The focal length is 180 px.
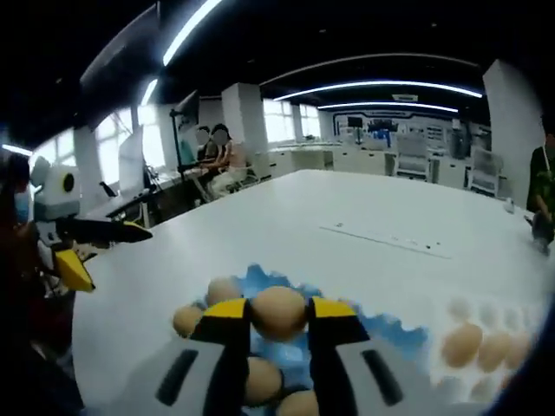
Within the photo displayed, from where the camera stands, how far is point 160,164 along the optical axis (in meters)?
3.454

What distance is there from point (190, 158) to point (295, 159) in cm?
193.2

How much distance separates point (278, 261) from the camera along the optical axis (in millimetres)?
303

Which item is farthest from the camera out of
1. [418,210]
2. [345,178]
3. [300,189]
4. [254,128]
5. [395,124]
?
[395,124]

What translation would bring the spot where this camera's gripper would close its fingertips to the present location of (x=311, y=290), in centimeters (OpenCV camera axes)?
(2.4, 2.9, 6.1)

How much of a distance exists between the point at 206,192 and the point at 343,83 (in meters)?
4.411

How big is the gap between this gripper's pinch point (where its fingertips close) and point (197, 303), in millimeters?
130

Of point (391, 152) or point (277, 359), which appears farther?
point (391, 152)

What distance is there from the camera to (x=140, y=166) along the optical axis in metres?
0.480

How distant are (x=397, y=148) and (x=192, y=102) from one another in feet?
7.652

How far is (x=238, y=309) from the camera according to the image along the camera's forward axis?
0.282 ft

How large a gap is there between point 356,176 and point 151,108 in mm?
4589

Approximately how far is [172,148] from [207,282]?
4442 mm

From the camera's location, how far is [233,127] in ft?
12.776

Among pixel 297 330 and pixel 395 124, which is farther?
pixel 395 124

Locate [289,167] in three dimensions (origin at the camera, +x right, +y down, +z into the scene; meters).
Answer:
(0.165, -0.824, 3.119)

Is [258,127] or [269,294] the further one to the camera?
[258,127]

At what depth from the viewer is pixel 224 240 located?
15.35 inches

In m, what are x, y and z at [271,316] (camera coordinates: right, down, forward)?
(-0.005, 0.061, 0.096)

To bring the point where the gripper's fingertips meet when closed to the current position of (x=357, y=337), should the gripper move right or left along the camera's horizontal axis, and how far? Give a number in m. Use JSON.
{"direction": "right", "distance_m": 0.021}

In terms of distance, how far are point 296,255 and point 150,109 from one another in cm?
472.1

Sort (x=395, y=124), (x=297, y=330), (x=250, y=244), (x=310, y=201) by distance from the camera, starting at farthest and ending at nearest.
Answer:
(x=395, y=124)
(x=310, y=201)
(x=250, y=244)
(x=297, y=330)

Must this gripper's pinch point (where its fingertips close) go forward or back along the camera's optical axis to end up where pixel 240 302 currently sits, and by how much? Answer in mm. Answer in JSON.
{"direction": "back", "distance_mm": 32}

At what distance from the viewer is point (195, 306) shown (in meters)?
0.175

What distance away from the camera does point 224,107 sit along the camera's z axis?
12.582 feet

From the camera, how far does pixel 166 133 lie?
3.415 meters

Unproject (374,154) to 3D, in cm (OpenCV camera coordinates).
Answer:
(123.8, -78.9, 207.4)
